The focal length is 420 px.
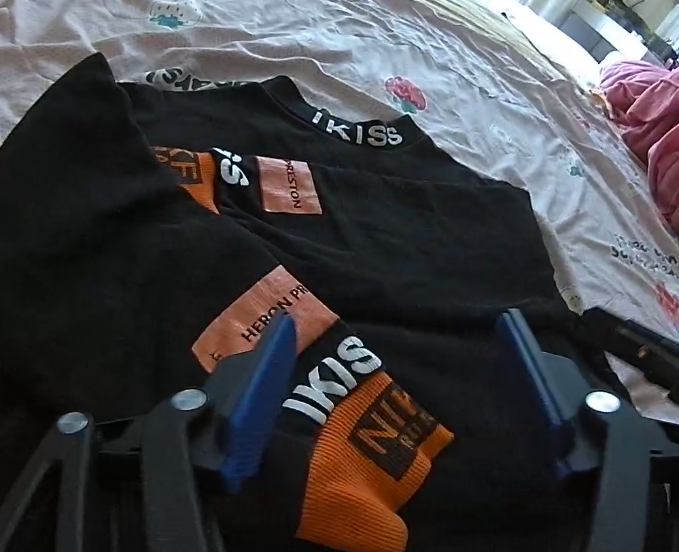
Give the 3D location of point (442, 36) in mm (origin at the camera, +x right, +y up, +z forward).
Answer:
(173, 416, 628)

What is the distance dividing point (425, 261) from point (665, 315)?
376mm

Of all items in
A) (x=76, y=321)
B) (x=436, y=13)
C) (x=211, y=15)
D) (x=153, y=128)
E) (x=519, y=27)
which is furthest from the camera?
(x=519, y=27)

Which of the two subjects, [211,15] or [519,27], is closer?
[211,15]

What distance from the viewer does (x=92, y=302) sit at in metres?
0.168

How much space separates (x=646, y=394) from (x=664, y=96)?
835mm

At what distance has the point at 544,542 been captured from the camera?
0.184 meters

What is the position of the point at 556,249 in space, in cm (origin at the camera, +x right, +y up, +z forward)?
(21.4, 2.2, 37.7)

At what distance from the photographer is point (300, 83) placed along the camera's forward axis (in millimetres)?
375

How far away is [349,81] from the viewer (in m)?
0.417

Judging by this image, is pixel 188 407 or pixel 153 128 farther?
pixel 153 128

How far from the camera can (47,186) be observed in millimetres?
176

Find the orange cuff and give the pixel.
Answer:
[374, 472]

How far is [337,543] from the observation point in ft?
0.462

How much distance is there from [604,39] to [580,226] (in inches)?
110.04

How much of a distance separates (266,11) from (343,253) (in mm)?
364

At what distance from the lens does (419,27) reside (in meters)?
0.601

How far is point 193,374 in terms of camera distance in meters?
0.172
